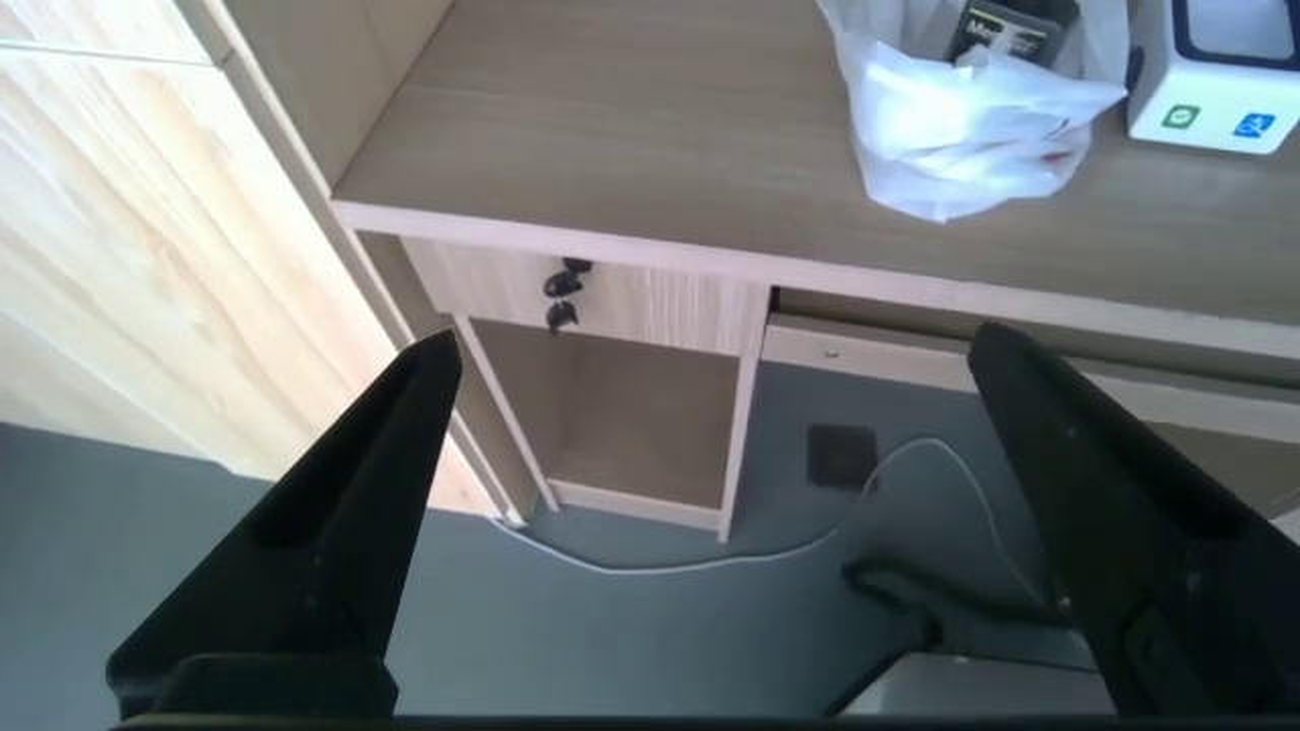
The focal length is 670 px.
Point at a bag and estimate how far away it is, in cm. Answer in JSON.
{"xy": [971, 133], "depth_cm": 38.3}
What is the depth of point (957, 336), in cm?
49.2
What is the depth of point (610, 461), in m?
0.921
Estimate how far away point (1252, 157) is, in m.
0.461
